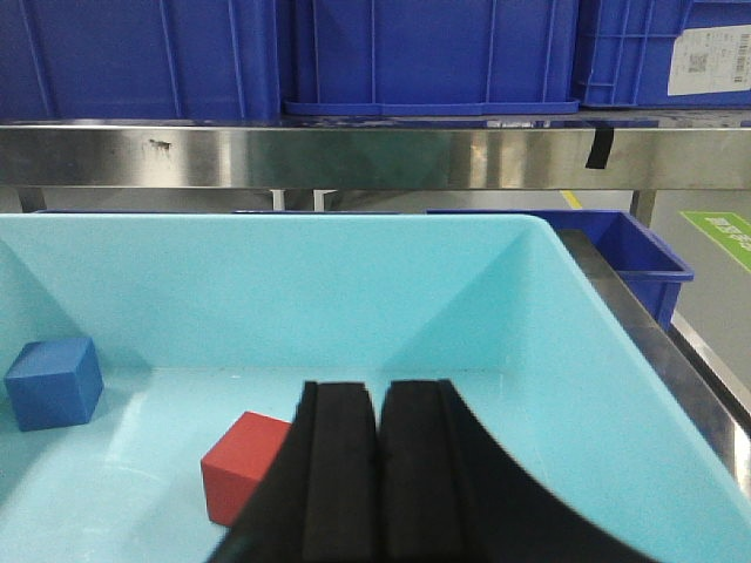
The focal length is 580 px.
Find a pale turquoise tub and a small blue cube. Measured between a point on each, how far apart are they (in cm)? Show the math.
Pale turquoise tub: pixel (493, 294), depth ≈ 34.3 cm
Small blue cube: pixel (53, 380), depth ≈ 30.5 cm
Offset across the image ≈ 24.1 cm
Depth offset = 34.3 − 30.5 = 3.8 cm
Total distance = √(offset across the image² + depth offset²) = √(24.1² + 3.8²) = 24.4 cm
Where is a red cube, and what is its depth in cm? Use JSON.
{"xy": [237, 481], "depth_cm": 24.2}
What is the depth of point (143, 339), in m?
0.356
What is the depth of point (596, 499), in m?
0.234
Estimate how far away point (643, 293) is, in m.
1.183
